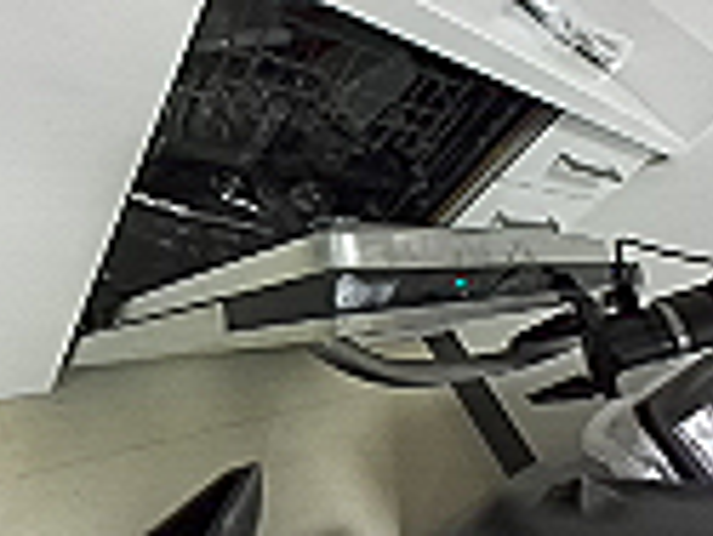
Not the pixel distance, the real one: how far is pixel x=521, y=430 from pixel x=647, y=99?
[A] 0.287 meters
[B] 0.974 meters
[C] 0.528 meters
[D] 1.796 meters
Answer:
B
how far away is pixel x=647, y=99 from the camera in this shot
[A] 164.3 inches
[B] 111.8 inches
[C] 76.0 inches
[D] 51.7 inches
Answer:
D
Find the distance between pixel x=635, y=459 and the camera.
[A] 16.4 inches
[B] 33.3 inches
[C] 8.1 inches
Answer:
B
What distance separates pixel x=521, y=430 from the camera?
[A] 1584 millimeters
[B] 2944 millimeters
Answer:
A
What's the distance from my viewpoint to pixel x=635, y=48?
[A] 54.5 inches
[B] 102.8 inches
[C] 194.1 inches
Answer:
A
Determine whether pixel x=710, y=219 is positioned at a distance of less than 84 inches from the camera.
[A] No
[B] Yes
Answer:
B
